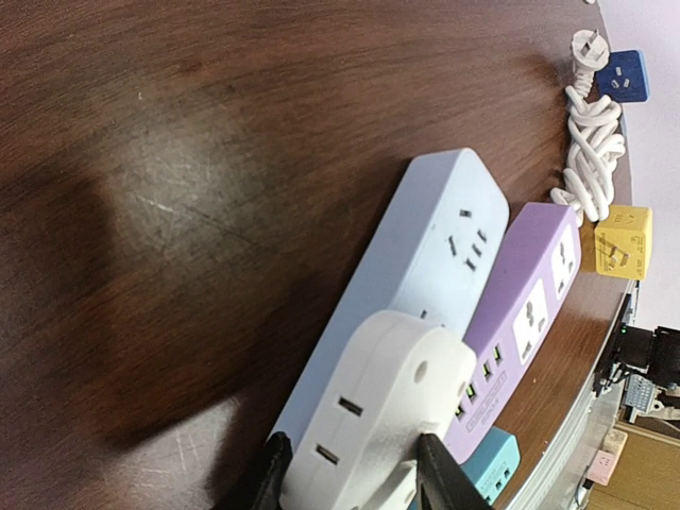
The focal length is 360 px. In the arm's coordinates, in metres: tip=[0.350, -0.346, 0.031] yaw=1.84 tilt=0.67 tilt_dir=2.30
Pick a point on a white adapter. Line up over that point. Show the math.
White adapter: pixel (402, 374)
Where the gripper would land: (352, 450)
Error right in the picture: about -0.001 m
Error up in the picture: about 0.034 m
Picture right, in the arm's axes = (cos(yaw), sin(yaw)) = (cos(1.84), sin(1.84)) = (-0.266, 0.964)
Picture up, in the arm's axes = (-sin(yaw), cos(yaw)) = (-0.964, -0.266)
Move = error right * picture right + error up * picture up = -0.001 * (-0.266, 0.964) + 0.034 * (-0.964, -0.266) = (-0.033, -0.010) m
Goal = tip + move = (0.350, -0.346) + (-0.033, -0.010) = (0.317, -0.356) m
Length of the move = sqrt((-0.033)^2 + (-0.010)^2) = 0.034 m
Already lined up (within 0.02 m)? 0.034 >= 0.02, so no
